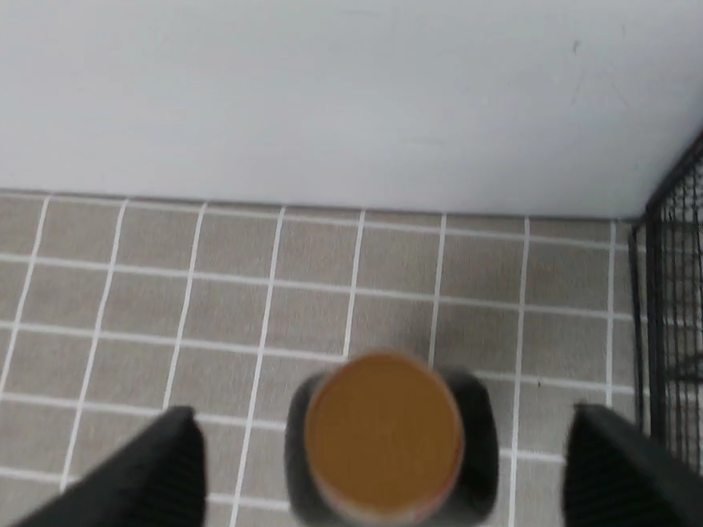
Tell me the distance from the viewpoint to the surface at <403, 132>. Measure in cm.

Depth: 33.9 centimetres.

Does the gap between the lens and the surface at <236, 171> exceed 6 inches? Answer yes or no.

Yes.

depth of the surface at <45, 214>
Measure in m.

Roughly 0.452 metres.

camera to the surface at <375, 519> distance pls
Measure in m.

That's 0.148 metres.

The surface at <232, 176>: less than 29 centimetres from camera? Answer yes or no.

No.

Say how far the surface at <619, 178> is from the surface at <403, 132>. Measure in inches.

Best guess: 4.6 inches.

